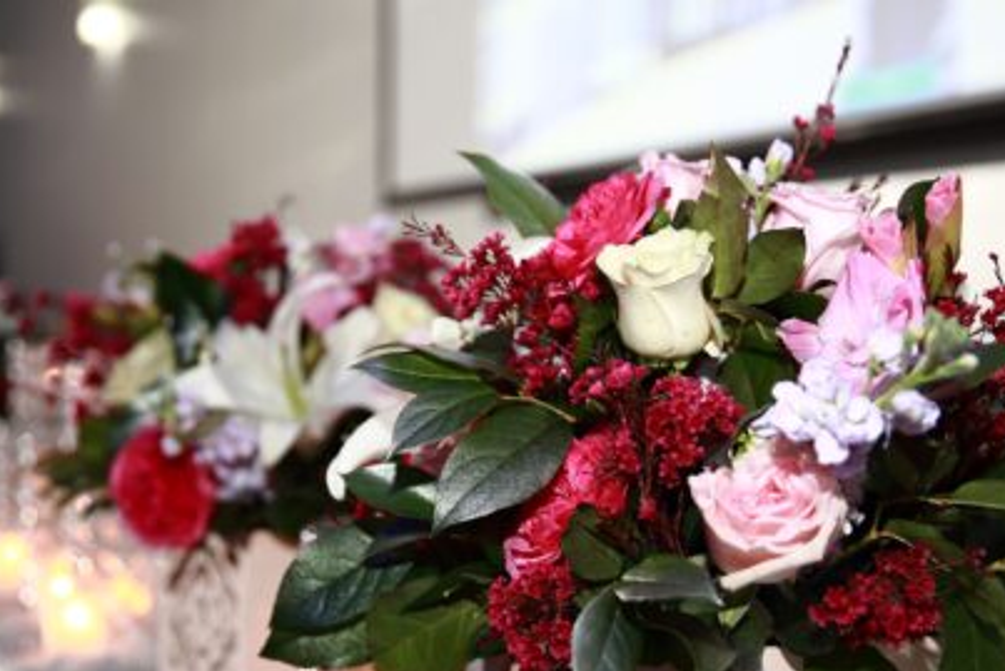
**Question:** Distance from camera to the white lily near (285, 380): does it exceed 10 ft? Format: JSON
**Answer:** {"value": false}

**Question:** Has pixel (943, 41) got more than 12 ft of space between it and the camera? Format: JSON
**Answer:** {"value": false}

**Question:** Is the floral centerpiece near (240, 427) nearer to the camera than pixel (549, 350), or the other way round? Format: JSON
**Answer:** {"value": "pixel (549, 350)"}

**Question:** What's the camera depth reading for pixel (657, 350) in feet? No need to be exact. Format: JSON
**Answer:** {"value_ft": 4}

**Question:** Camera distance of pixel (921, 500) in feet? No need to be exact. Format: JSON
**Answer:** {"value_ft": 4}

